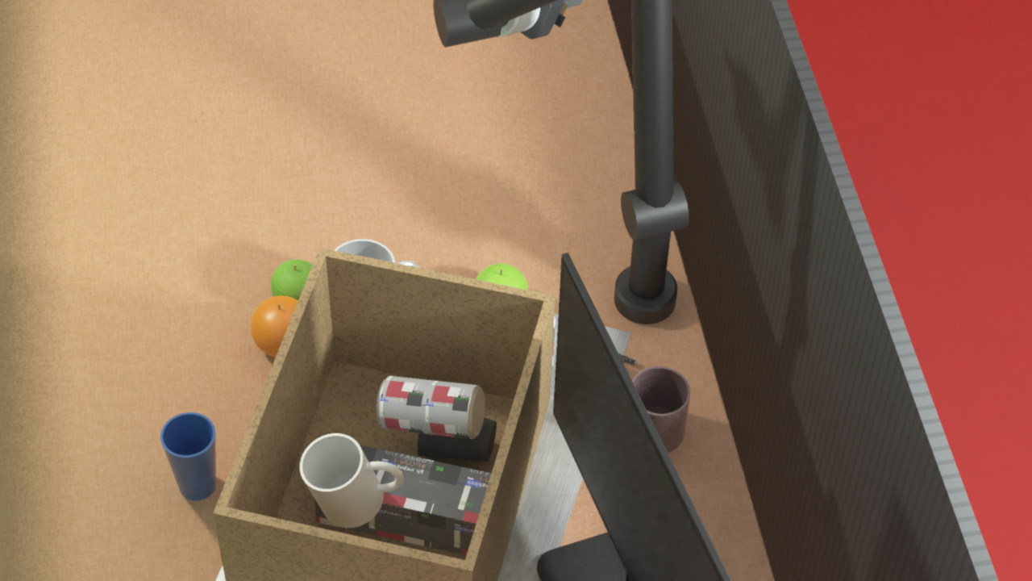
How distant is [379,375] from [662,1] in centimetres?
63.4

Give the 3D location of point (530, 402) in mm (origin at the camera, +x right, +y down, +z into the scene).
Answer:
(17, 134, 2451)

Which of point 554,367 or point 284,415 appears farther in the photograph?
point 554,367

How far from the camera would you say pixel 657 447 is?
7.026 feet

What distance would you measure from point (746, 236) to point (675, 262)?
0.20 m

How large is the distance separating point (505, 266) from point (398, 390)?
11.75 inches

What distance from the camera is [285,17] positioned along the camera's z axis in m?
3.10

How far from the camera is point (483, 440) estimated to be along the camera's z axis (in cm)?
254.3

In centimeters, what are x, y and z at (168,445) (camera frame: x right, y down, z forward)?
(-42.7, 18.9, 250.4)

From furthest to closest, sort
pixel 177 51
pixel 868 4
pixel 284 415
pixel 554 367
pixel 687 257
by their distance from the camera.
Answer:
pixel 868 4 → pixel 687 257 → pixel 177 51 → pixel 554 367 → pixel 284 415

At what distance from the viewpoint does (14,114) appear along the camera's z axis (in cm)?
296.1

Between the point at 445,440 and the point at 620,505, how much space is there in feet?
0.96

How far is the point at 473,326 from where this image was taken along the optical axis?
255.6 cm

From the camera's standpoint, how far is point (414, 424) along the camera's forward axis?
98.15 inches

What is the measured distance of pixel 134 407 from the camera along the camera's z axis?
2642mm

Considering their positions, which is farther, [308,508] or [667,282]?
[667,282]

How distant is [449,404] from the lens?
2.48 meters

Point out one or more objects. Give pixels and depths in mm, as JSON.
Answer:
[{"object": "cup", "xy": [191, 453], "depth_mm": 2554}, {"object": "can", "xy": [430, 407], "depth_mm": 2480}]
